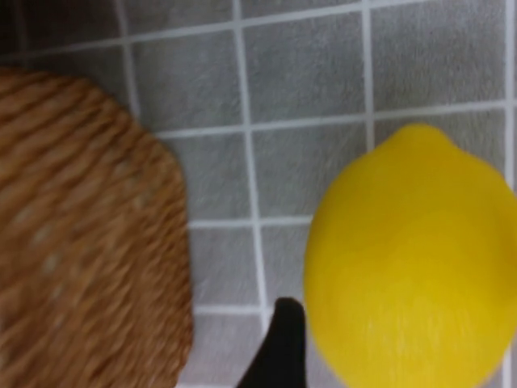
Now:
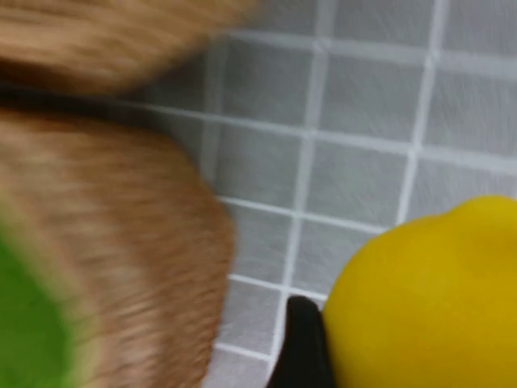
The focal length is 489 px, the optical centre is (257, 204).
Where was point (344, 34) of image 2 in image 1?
out of view
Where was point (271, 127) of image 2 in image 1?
[189, 30]
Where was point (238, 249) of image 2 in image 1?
[191, 189]
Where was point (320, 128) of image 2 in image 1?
[246, 15]
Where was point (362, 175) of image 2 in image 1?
[310, 58]
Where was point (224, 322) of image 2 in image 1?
[197, 280]
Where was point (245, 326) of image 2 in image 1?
[222, 278]
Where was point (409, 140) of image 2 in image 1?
out of view
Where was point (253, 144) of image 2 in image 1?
[174, 57]
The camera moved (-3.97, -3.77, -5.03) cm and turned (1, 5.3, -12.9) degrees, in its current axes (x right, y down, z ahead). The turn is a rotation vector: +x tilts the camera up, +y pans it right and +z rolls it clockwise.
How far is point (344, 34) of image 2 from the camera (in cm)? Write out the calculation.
Same point in image 1: out of view, so can't triangulate
Depth ~ 25.0 cm
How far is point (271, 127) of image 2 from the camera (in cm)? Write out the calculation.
Same point in image 1: (189, 30)
Lens distortion: small
Without the rotation = (189, 30) rotated by (-1, -5.3, 12.9) degrees = (183, 21)
Disparity in y = 21 - 127 = -106 px
Pixels from centre = 21 - 204 = -183 px
Depth = (focal length * move down - pixels from centre * move ahead) / disparity = (489 * (-3.77) - (-183) * (-5.03)) / (-106) = (-1843.53 - 920.49) / (-106) = -2764.02 / (-106) = 26.1 cm
